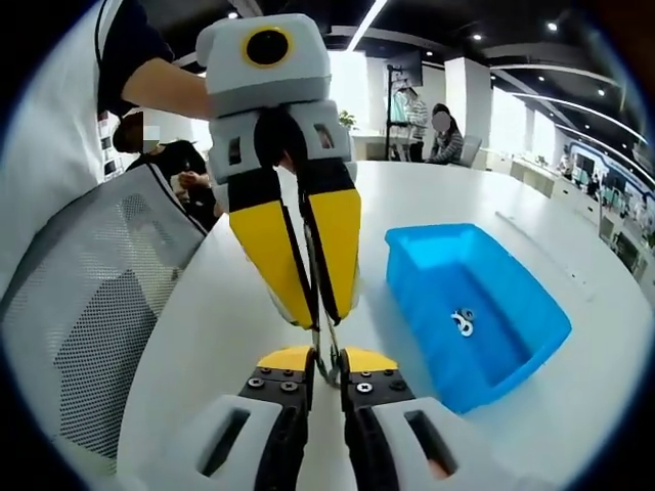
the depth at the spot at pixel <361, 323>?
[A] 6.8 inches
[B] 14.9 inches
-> [A]
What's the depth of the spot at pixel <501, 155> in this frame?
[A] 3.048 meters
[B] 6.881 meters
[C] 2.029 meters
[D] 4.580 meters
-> [C]
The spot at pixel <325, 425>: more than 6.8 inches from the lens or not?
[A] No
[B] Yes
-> [A]
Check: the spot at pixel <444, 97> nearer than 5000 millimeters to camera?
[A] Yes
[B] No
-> [A]
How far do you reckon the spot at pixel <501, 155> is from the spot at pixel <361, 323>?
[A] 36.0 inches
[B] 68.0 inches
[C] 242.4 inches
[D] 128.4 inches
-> [D]
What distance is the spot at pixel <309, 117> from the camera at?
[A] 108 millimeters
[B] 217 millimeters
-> [A]
